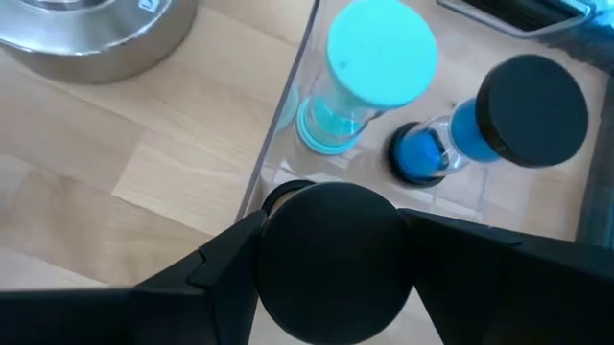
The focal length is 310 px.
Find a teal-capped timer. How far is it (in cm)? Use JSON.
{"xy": [378, 75], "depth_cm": 11.6}
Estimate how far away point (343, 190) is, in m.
0.09
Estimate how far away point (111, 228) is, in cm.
18.6
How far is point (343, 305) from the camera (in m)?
0.09
